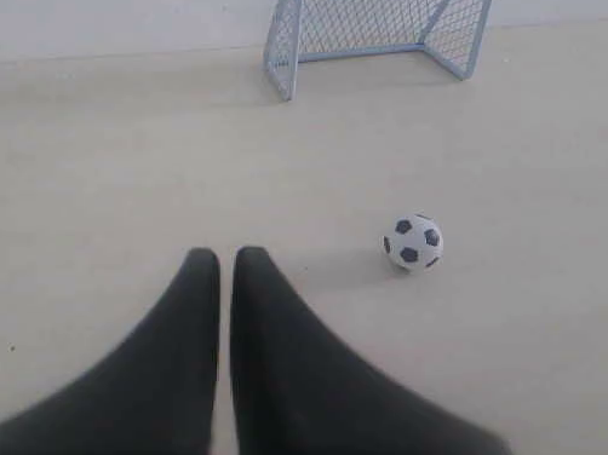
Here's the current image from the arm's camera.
The gripper's remaining advance to be level with the soccer ball is 22.3 centimeters.
The lateral correction needed for the soccer ball is to the right.
